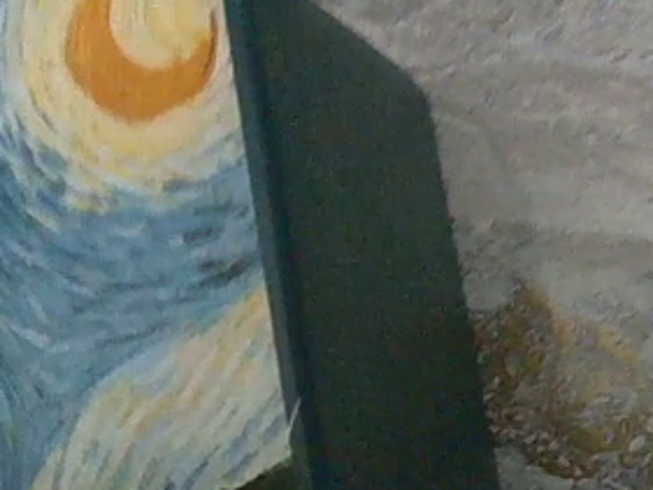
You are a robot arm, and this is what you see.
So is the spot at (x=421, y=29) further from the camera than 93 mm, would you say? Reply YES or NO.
YES

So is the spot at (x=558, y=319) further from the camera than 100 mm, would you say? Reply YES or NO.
YES

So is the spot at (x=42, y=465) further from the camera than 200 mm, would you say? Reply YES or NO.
NO

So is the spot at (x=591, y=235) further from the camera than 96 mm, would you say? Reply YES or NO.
YES

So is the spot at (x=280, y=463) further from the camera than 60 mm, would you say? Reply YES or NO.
YES

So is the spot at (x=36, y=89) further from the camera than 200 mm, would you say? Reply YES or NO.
NO

